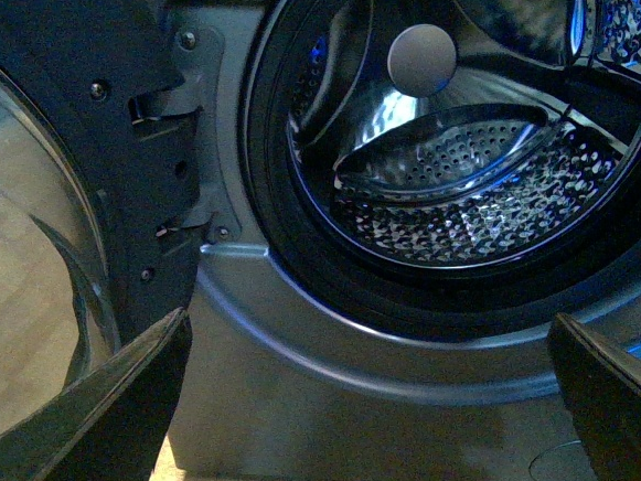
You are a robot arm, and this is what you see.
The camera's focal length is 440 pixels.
**Depth of the spot at <124, 102> from the viewer?**
about 0.239 meters

**depth of the spot at <223, 210>**
about 0.355 meters

**Report the depth value at the spot at <413, 150>.**
about 0.778 meters

**Compared to the spot at <401, 375>, how much farther from the lens is the spot at <377, 60>?**
about 0.240 meters

